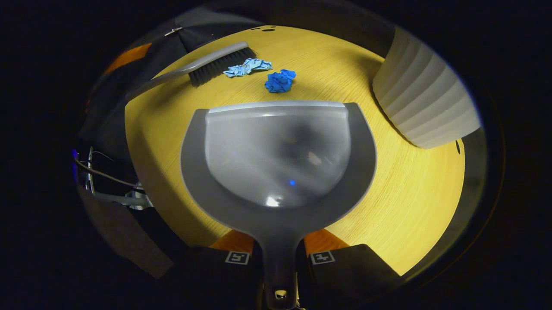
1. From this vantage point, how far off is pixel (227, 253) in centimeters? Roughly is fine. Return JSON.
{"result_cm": 6}
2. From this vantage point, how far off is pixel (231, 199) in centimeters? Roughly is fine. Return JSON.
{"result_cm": 14}
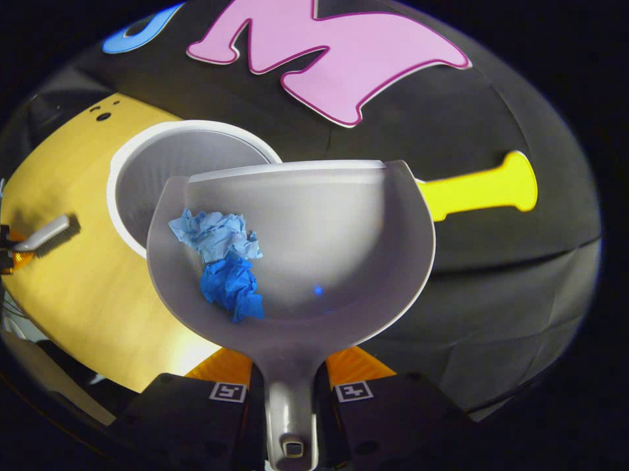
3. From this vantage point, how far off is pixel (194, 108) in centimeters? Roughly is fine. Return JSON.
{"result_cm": 36}
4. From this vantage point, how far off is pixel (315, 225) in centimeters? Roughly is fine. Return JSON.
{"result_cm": 17}
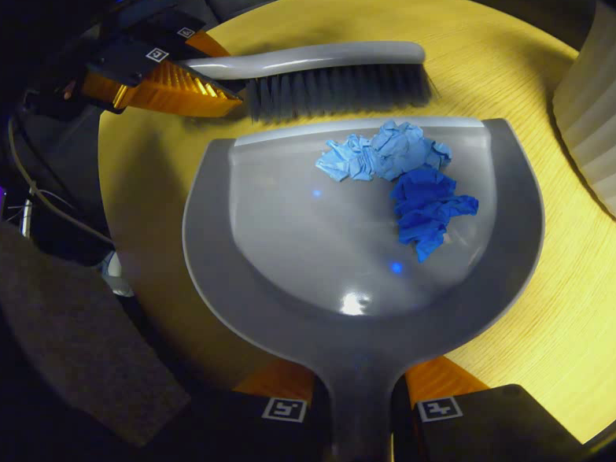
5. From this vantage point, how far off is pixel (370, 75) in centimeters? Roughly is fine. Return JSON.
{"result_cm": 15}
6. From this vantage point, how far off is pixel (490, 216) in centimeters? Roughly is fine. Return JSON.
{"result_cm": 13}
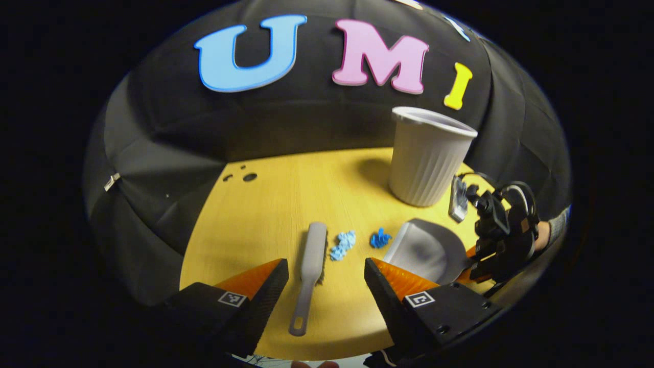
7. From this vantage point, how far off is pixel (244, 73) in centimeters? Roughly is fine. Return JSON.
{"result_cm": 28}
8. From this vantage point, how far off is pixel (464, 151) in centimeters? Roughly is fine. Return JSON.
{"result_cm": 24}
